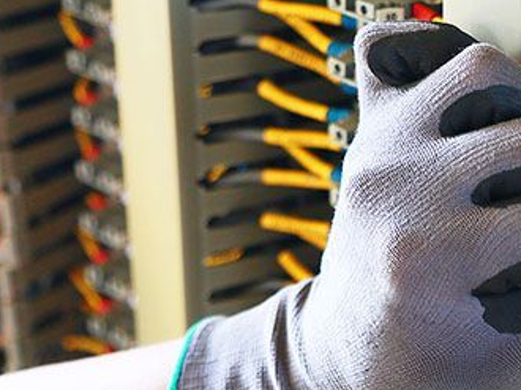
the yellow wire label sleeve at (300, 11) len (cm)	3
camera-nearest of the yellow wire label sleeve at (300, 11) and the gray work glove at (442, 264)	gray work glove
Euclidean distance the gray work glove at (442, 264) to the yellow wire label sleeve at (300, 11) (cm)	21
